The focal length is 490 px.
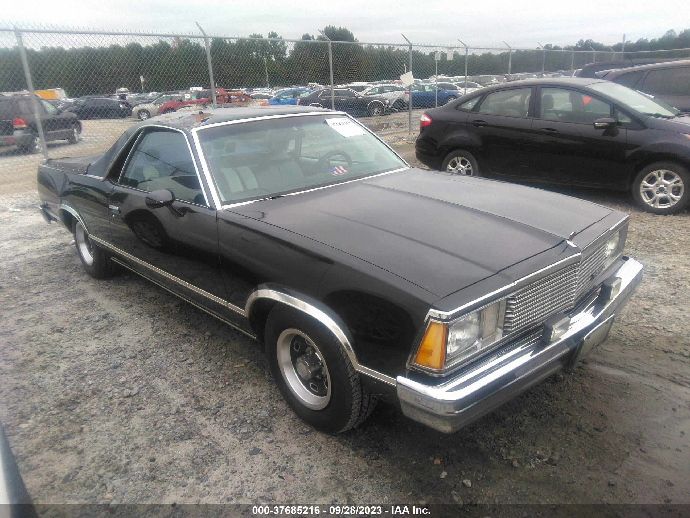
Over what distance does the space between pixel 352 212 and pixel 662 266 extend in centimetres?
321

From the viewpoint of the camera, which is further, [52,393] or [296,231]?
[52,393]

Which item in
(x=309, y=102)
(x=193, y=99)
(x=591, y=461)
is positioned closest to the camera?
(x=591, y=461)

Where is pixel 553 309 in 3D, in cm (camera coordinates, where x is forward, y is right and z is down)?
(229, 98, 24)

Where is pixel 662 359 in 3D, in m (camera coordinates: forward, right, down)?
(3.00, 1.95, 0.62)

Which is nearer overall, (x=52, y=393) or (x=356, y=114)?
(x=52, y=393)

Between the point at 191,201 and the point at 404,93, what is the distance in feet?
58.8

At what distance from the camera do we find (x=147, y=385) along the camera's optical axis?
119 inches

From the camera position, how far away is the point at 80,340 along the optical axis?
11.8 ft

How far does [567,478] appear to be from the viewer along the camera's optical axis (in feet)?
7.11

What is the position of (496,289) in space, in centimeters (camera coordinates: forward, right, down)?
(197, 61, 12)

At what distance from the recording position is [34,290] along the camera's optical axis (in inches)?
179

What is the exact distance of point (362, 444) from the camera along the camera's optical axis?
246cm

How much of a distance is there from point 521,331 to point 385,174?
168cm

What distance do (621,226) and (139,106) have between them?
39.0 feet

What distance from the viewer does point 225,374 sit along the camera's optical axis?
3.11 m

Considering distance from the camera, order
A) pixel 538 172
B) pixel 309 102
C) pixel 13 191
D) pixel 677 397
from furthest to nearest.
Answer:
pixel 309 102 > pixel 13 191 > pixel 538 172 > pixel 677 397

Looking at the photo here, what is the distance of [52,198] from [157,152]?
2.09 m

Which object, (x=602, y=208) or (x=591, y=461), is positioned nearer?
(x=591, y=461)

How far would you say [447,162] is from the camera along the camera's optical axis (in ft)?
23.2

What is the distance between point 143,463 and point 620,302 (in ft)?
8.59

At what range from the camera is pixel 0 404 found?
290 centimetres

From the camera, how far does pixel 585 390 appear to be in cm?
278
